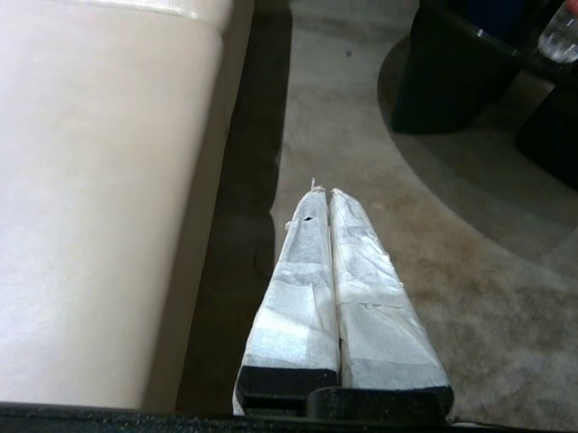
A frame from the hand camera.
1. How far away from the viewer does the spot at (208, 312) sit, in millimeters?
Maybe 741 mm.
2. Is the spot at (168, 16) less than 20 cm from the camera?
no
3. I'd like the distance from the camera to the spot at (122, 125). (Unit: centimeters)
Close to 38.8 cm.
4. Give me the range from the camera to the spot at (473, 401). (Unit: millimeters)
Approximately 707 mm.
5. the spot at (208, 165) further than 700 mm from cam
no
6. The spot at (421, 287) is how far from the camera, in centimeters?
Depth: 82.4 cm.
